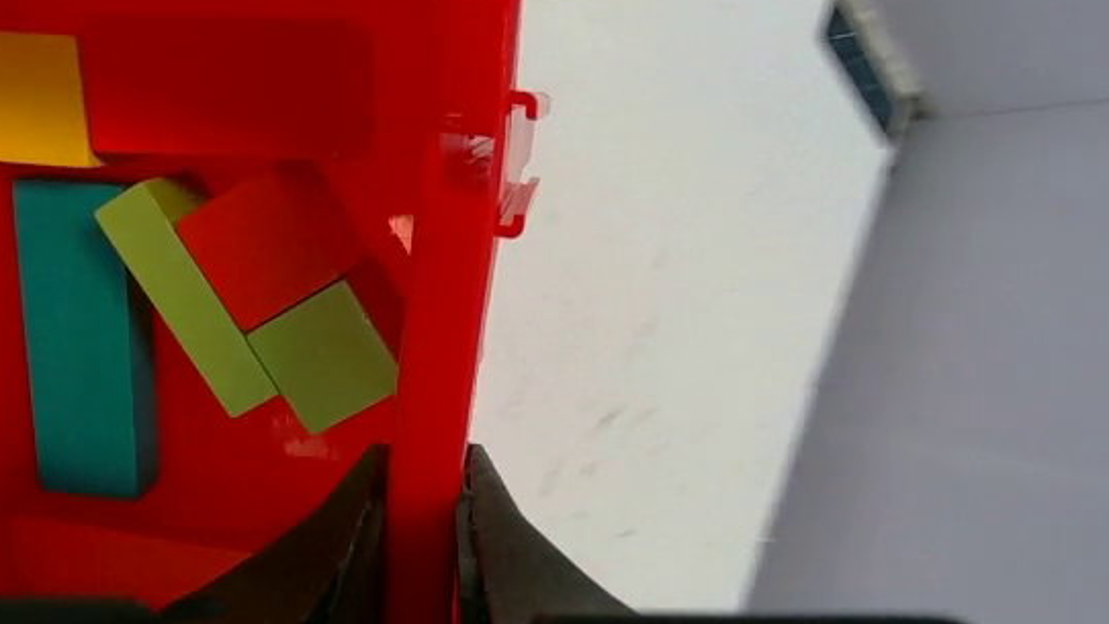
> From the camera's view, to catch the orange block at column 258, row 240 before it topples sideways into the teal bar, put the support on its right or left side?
left
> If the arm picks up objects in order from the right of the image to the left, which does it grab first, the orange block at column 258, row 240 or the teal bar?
the orange block
